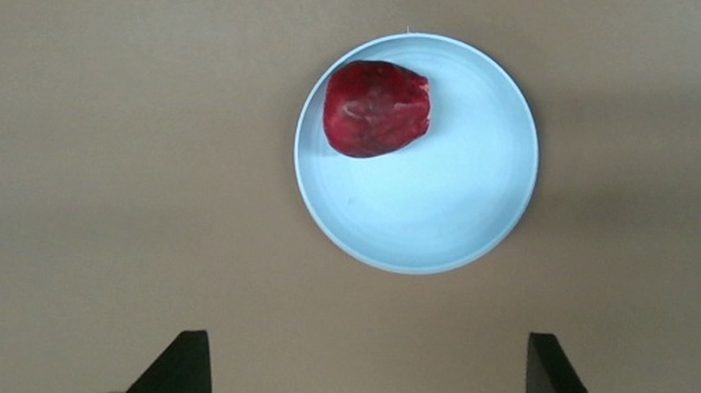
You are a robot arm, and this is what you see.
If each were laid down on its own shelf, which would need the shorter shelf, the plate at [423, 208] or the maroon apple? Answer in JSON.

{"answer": "the maroon apple"}

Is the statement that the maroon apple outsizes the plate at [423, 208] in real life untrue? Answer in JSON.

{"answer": "yes"}

